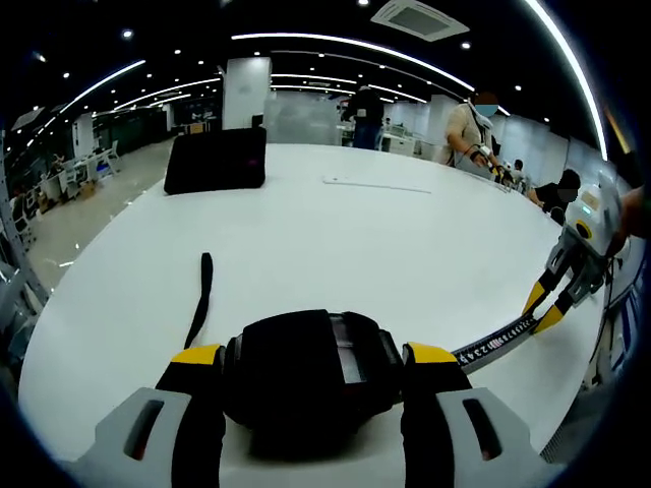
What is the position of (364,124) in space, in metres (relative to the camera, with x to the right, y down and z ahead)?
(0.547, -1.563, 2.351)

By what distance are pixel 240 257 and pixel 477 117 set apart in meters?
1.794

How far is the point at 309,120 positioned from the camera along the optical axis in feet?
3.809

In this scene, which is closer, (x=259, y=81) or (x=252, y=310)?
(x=252, y=310)

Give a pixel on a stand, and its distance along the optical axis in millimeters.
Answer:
[216,159], 395 millimeters

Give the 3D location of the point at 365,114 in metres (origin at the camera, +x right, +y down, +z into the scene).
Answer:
(0.558, -1.685, 2.283)

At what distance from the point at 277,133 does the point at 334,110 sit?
405mm

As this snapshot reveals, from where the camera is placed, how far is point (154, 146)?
12.530 ft

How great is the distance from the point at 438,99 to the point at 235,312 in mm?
7110

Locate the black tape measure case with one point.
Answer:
(310,379)

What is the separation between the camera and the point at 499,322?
0.183 meters

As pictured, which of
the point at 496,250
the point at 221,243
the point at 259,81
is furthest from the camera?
the point at 259,81

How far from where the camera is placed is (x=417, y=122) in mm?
5211

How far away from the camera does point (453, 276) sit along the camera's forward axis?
0.251 metres

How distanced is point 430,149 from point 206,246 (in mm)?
5749

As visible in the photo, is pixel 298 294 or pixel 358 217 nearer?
pixel 298 294

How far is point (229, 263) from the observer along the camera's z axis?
0.235 m

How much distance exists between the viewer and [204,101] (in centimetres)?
381.8

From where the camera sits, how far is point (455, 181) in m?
0.781
